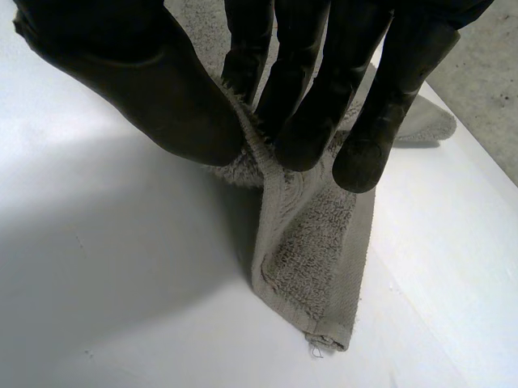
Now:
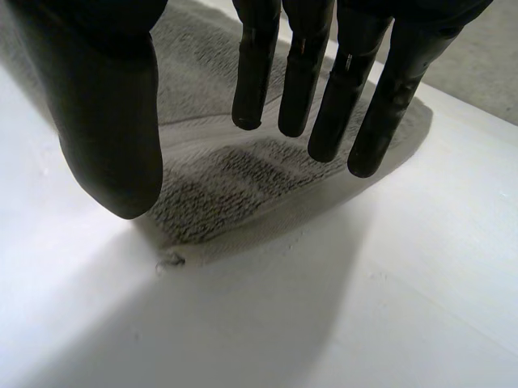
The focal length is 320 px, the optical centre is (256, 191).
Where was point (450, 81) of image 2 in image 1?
[505, 153]
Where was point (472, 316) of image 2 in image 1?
[449, 347]
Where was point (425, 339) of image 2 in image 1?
[412, 346]
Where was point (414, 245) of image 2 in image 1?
[427, 279]
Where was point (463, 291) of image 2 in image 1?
[449, 328]
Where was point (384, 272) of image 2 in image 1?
[399, 288]
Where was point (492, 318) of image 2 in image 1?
[462, 355]
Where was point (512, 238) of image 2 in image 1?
[501, 308]
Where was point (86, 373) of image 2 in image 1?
[201, 266]
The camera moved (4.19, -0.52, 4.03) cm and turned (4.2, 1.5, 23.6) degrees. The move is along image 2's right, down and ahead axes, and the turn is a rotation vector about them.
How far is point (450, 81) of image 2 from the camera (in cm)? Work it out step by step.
Match in image 1: (505, 153)
Lens distortion: small
With the camera's turn undone = (505, 153) rotated by (-4.2, -1.5, -23.6) degrees = (458, 85)
Shift in x = 458 - 450 = 8 px, too small to triangulate
Depth by eye ~ 56.4 cm
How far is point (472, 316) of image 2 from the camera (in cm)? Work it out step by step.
Match in image 1: (449, 347)
Lens distortion: small
With the camera's turn undone = (449, 347) rotated by (-4.2, -1.5, -23.6) degrees = (495, 282)
Shift in y = 282 - 316 = -34 px
Pixels from centre = 282 - 191 = 91 px
Depth = (focal length * move down - pixels from centre * move ahead) / shift = (320 * (-0.52) - 91 * 4.03) / (-34) = (-166.4 - 366.73) / (-34) = -533.13 / (-34) = 15.7 cm
